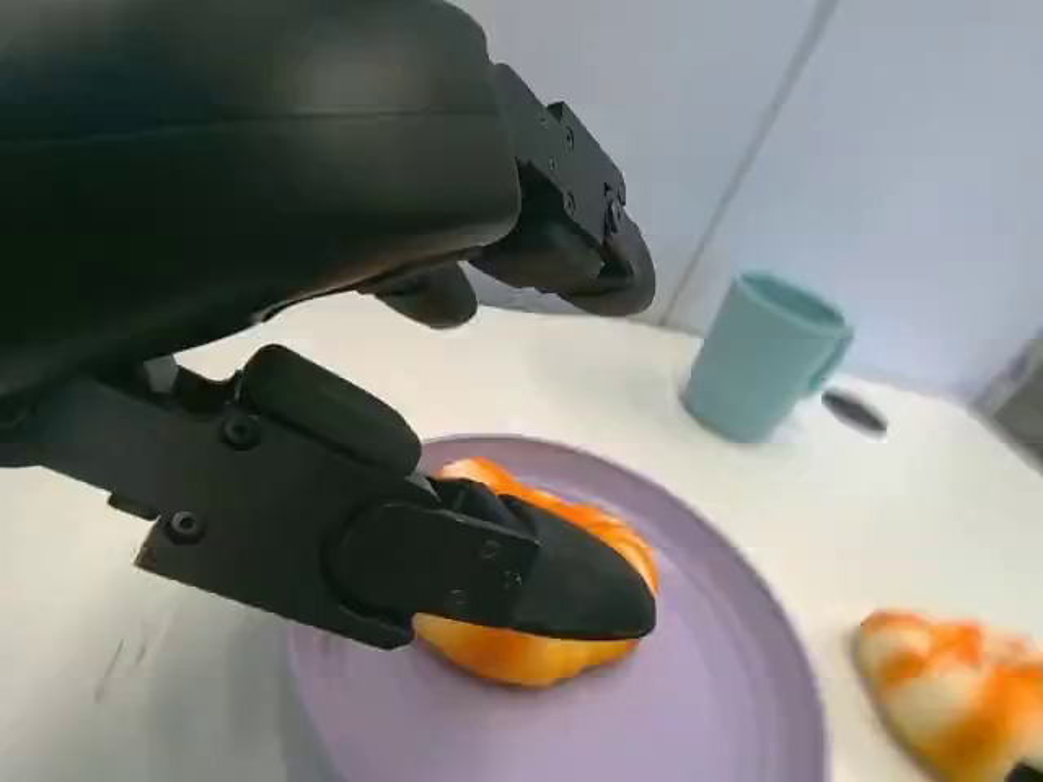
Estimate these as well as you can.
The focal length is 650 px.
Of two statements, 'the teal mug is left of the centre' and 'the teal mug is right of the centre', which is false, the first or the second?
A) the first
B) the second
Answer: A
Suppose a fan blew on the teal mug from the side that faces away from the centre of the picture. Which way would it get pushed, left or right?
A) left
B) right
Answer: A
